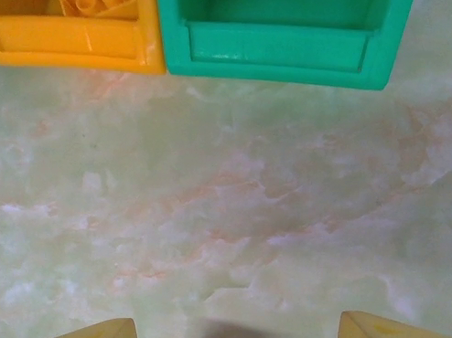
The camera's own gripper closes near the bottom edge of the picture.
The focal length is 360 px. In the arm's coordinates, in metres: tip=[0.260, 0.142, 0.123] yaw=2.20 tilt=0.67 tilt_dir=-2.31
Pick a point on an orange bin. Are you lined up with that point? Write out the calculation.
Orange bin: pixel (94, 20)
Where the gripper would land if it went straight down: (268, 298)
Error right in the picture ≈ -0.086 m
Error up in the picture ≈ 0.153 m
Picture right, in the arm's axes = (cos(yaw), sin(yaw)) = (cos(2.20), sin(2.20)) = (-0.589, 0.808)
Picture up, in the arm's axes = (-sin(yaw), cos(yaw)) = (-0.808, -0.589)
Move = error right × picture right + error up × picture up = -0.086 × (-0.589, 0.808) + 0.153 × (-0.808, -0.589) = (-0.073, -0.160) m
Target = tip + move = (0.260, 0.142) + (-0.073, -0.160) = (0.187, -0.018) m
Distance to move = √((-0.073)² + (-0.160)²) = 0.176 m
Lined up (within 0.02 m)? 0.176 ≥ 0.02, so no
